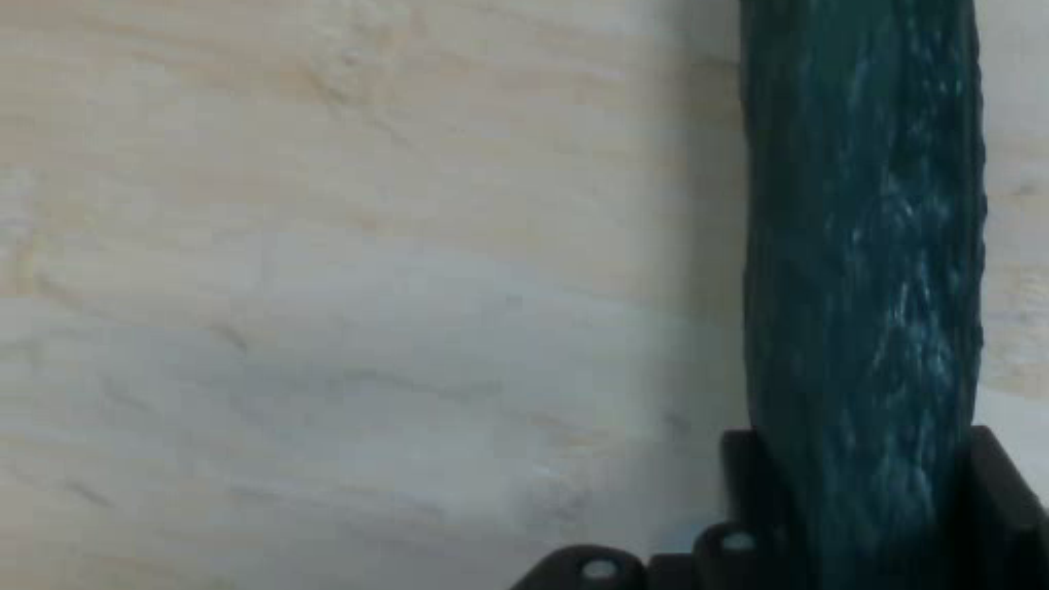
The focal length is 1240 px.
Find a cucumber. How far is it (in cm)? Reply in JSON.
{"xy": [860, 91], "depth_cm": 18.0}
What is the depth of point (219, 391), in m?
0.225
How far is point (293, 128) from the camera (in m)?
0.230
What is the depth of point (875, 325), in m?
0.179
